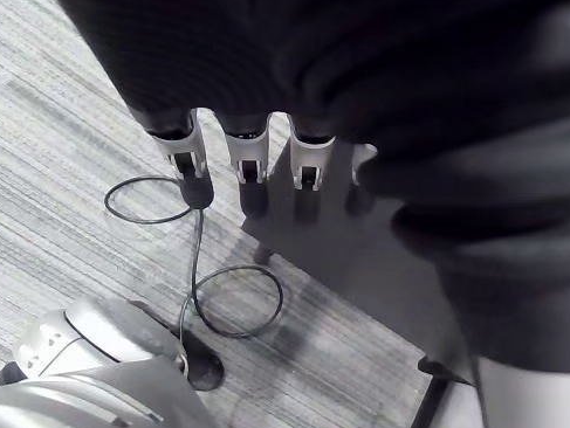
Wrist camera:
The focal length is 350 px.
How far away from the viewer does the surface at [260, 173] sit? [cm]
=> about 17.1 cm
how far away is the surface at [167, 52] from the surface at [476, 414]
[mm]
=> about 664 mm
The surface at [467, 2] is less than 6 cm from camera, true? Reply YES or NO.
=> YES
